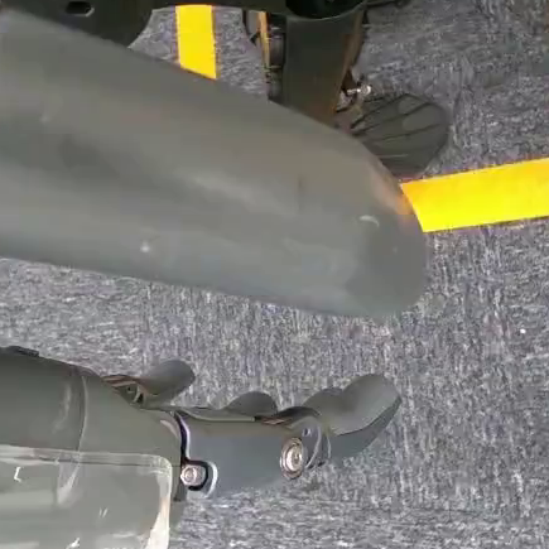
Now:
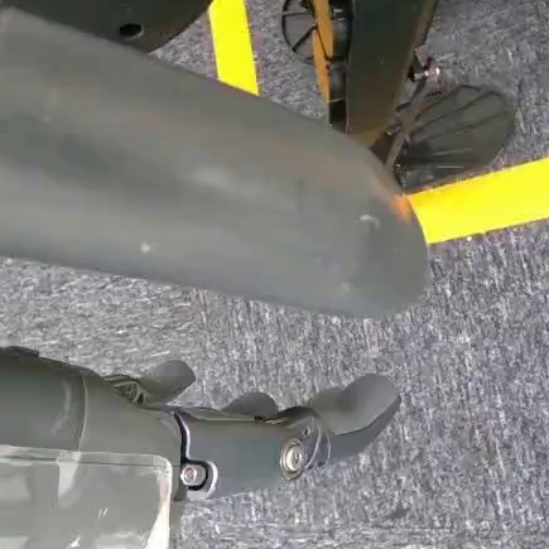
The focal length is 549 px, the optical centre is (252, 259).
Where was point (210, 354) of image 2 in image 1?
[152, 327]
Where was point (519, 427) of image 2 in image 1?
[425, 415]
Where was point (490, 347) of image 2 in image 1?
[407, 341]
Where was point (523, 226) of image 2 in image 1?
[446, 232]
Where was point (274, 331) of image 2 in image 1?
[213, 310]
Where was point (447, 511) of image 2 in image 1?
[355, 487]
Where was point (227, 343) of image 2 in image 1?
[169, 319]
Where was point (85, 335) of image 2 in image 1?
[33, 300]
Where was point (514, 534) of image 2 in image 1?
[411, 510]
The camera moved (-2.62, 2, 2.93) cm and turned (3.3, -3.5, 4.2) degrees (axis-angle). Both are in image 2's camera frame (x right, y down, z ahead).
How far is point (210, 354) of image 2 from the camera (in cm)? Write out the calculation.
Match in image 1: (152, 327)
Lens distortion: small
Without the rotation = (152, 327) rotated by (-3.3, 3.5, -4.2) degrees = (192, 365)
Shift in x = 192 - 210 = -18 px
Pixels from centre = 192 - 252 = -60 px
Depth = (focal length * move right - pixels from centre * move ahead) / shift = (549 * (-2.62) - (-60) * 2.93) / (-18) = (-1438.38 - (-175.8)) / (-18) = -1262.58 / (-18) = 70.1 cm
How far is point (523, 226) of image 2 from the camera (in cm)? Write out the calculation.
Match in image 1: (446, 232)
Lens distortion: small
Without the rotation = (446, 232) rotated by (-3.3, 3.5, -4.2) degrees = (483, 248)
Shift in x = 483 - 523 = -40 px
Pixels from centre = 483 - 252 = 231 px
Depth = (focal length * move right - pixels from centre * move ahead) / shift = (549 * (-2.62) - 231 * 2.93) / (-40) = (-1438.38 - 676.83) / (-40) = -2115.21 / (-40) = 52.9 cm
